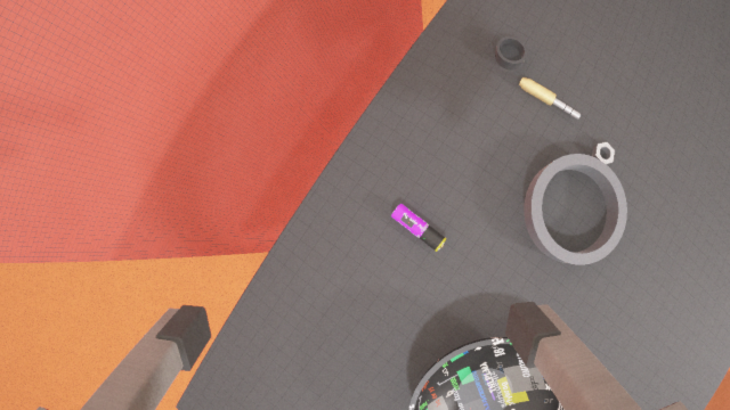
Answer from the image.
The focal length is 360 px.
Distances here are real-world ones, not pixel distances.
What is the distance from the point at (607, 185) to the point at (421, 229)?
17.5cm
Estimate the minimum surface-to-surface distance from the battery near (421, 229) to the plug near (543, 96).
15.6cm
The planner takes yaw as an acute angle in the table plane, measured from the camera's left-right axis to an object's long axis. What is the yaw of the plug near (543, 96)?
32 degrees
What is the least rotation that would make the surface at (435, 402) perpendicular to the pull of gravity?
40 degrees
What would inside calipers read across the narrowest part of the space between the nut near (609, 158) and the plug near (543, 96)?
3.0cm
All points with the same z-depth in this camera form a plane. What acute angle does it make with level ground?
12 degrees
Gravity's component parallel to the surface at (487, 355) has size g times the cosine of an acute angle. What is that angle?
52 degrees
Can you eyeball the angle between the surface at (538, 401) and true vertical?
47 degrees
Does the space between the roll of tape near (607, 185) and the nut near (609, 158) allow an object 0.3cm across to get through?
yes
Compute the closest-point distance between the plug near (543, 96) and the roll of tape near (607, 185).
3.9cm
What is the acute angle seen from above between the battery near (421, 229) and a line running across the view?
39 degrees
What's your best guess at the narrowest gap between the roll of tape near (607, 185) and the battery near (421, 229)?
7.3cm
